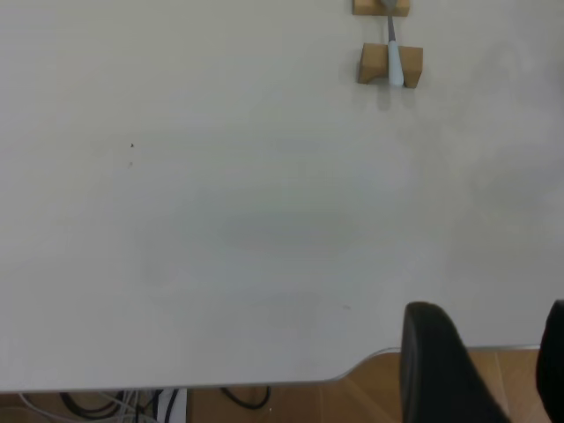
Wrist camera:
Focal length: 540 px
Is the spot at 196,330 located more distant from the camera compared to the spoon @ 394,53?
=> No.
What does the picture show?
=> A view from above of a pale tabletop with a slim utensil resting across small wooden blocks, dark gripper fingers at the lower right, and cables on a brown floor below.
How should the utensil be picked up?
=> Grip its narrow handle gently from above.
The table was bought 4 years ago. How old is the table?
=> 4 years
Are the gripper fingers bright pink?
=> No, they're black.
